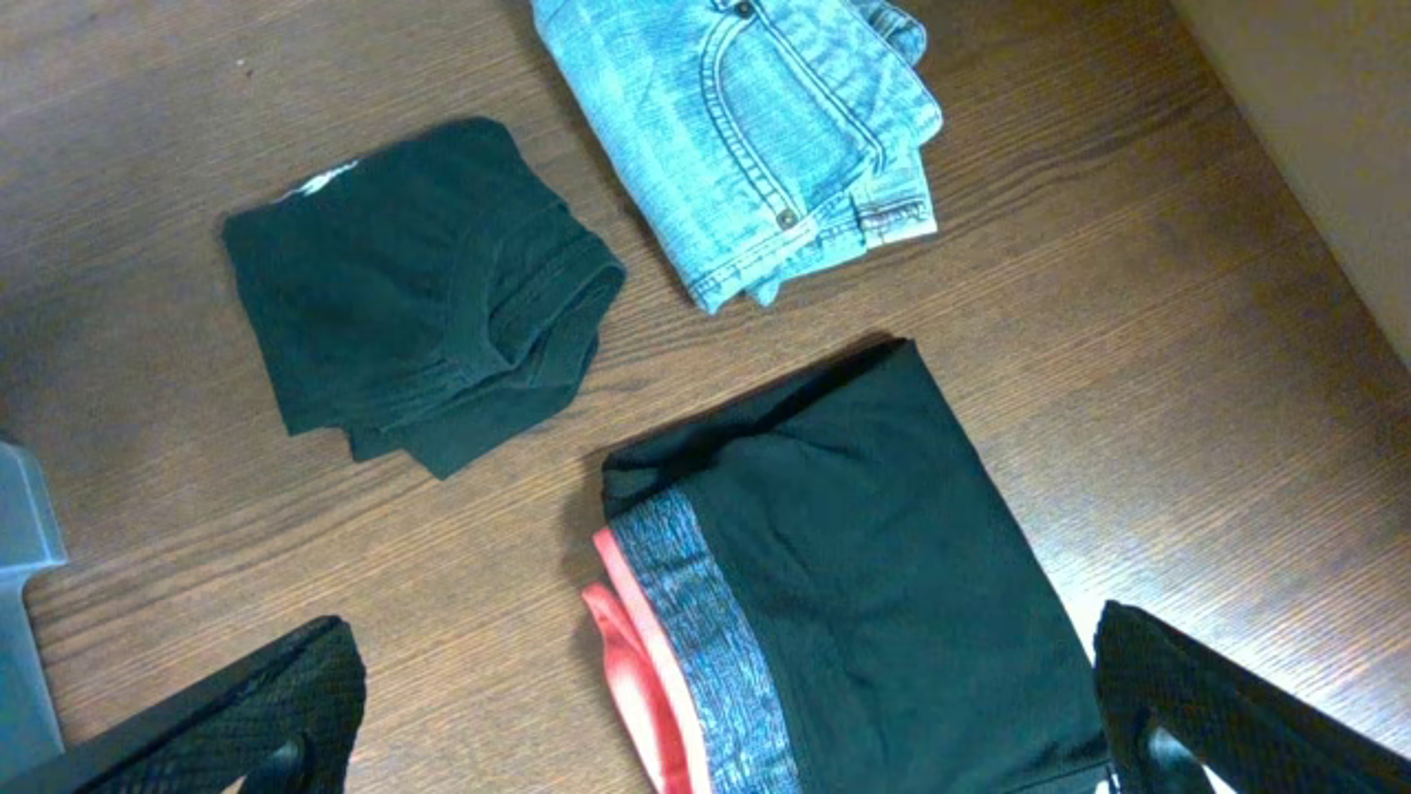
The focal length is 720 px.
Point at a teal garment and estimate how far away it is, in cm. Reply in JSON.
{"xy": [428, 283], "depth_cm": 33.7}
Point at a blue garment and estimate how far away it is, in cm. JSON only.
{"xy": [761, 109], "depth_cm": 35.1}
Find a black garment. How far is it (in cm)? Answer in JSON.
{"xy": [865, 539], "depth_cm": 33.7}
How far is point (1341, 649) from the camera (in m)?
0.356
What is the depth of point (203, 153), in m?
0.380
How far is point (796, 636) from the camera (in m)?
0.312
